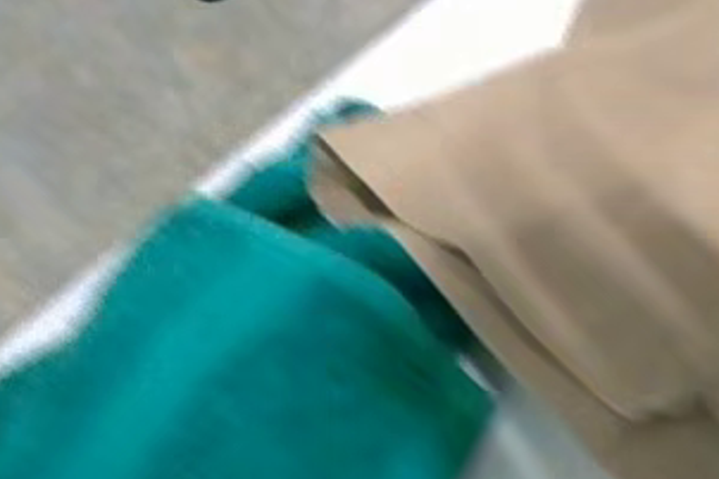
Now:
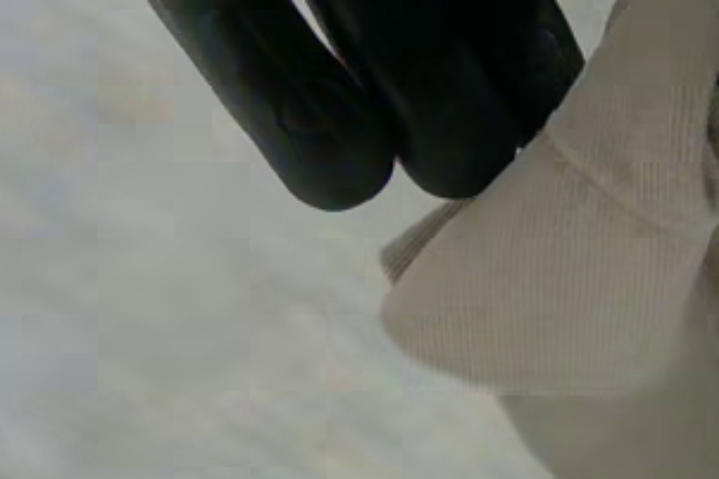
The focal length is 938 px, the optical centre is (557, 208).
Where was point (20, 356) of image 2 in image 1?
out of view
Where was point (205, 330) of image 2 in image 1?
out of view
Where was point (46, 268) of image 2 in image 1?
out of view
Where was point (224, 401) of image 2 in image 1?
out of view
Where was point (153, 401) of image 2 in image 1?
out of view
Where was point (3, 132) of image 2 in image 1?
out of view
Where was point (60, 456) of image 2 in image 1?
out of view
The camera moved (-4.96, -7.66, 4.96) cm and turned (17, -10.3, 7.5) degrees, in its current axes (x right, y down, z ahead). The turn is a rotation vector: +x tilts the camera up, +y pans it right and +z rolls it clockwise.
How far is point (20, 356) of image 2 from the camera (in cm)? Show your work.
Same point in image 1: out of view, so can't triangulate
Estimated depth ≈ 53.0 cm
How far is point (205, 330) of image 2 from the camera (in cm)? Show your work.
Same point in image 1: out of view, so can't triangulate
Estimated depth ≈ 54.8 cm
